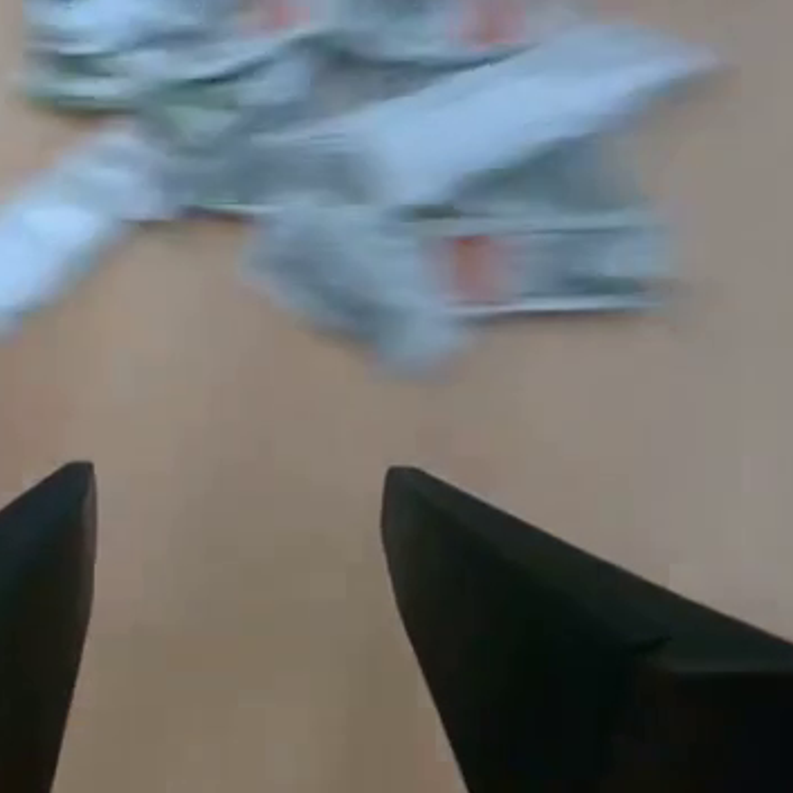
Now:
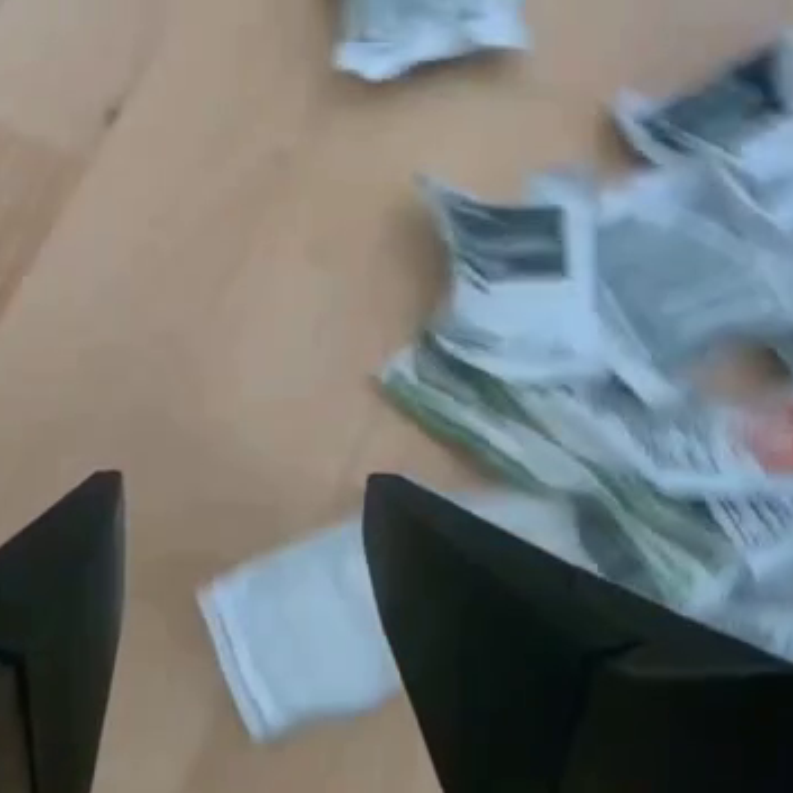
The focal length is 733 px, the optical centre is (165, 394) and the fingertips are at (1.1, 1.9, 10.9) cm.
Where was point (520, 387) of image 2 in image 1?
[103, 55]
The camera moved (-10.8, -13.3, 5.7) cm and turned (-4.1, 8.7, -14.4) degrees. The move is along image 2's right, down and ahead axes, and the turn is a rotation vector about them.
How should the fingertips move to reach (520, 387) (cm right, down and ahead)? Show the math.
Match in image 1: (103, 55)
Lens distortion: small
With the camera's turn undone = (103, 55) rotated by (4.1, -8.7, 14.4) degrees = (84, -36)
Shift in x = 84 − 520 = -436 px
Pixels from centre = 84 − 165 = -81 px
Depth = (focal length × move right − pixels from centre × move ahead) / shift = (733 × (-10.8) − (-81) × 5.7) / (-436) = (-7916.4 − (-461.7)) / (-436) = -7454.7 / (-436) = 17.1 cm
Right of the camera = (x − centre x) × depth / focal length = (520 − 165) × 17.1 / 733 = 8.3 cm
Down from the camera = (y − centre y) × depth / focal length = (387 − 394) × 17.1 / 733 = -0.2 cm
Offset = (right, down, depth) − fingertips = (8.3, -0.2, 17.1) − (1.1, 1.9, 10.9) = (7.2, -2.1, 6.2) cm
Between the fingers? no
